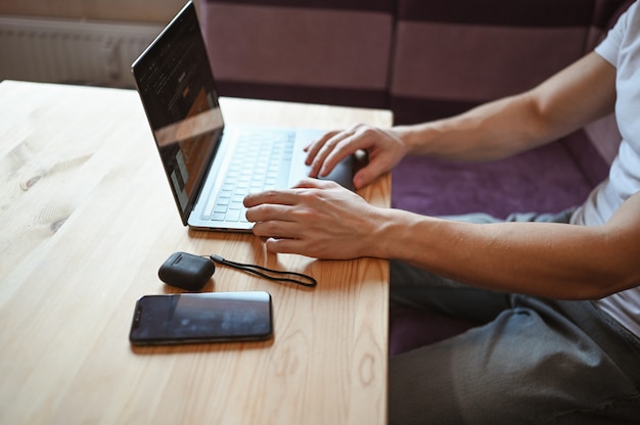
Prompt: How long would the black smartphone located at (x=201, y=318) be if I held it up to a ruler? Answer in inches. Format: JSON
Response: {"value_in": 5.5}

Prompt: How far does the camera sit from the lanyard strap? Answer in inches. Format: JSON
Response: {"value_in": 39.3}

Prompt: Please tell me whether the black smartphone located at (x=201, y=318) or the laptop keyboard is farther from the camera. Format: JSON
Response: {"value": "laptop keyboard"}

